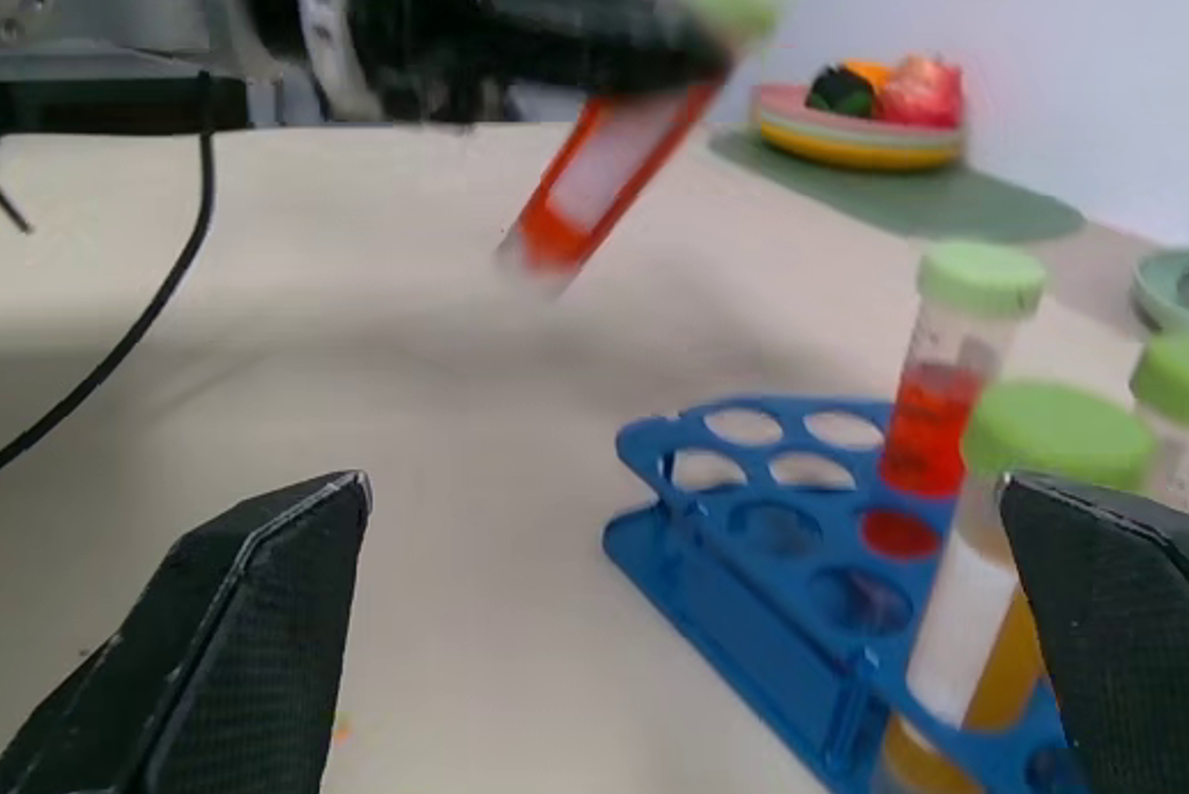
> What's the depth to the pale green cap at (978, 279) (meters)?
0.250 m
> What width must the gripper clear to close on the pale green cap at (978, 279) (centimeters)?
3.3 cm
